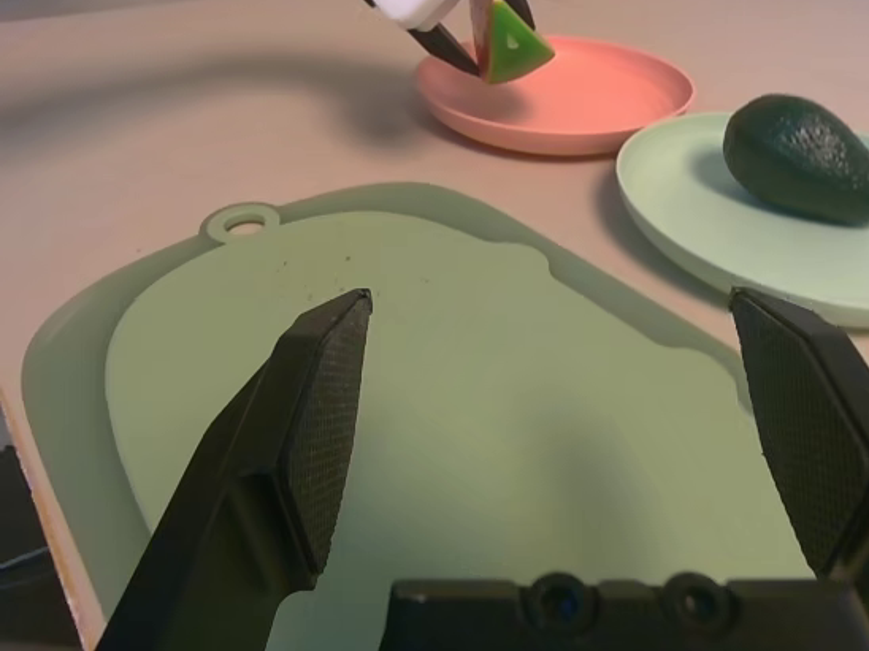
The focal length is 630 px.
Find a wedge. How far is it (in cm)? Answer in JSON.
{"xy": [517, 43], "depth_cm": 35.2}
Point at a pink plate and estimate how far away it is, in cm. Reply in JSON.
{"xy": [589, 98], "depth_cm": 45.3}
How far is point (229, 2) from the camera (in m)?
0.650
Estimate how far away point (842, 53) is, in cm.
56.2
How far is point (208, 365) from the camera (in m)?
0.245
